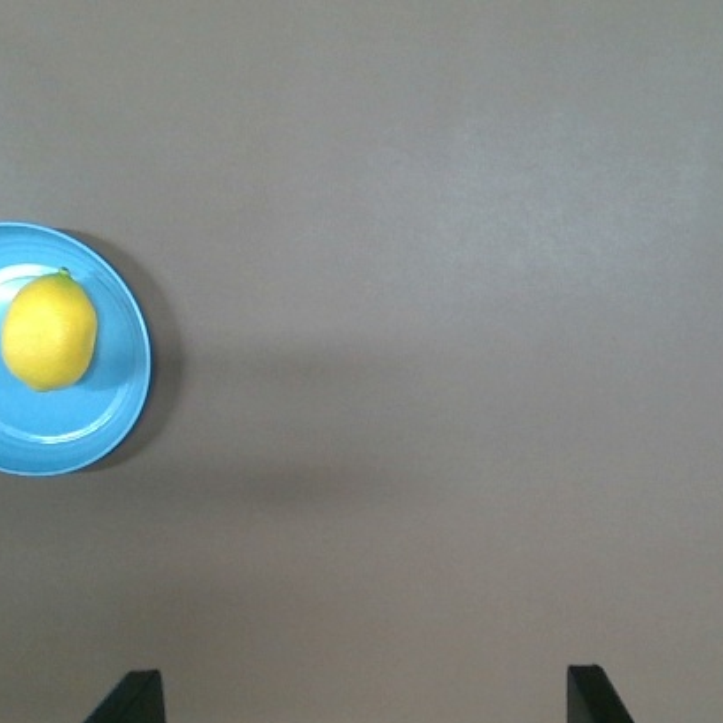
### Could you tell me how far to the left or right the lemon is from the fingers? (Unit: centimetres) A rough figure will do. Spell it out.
Left: twenty-five centimetres

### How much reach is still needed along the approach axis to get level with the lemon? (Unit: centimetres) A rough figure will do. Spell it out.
Thirty-four centimetres

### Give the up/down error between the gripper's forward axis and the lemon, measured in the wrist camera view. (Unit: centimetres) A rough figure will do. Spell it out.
Up: nine centimetres

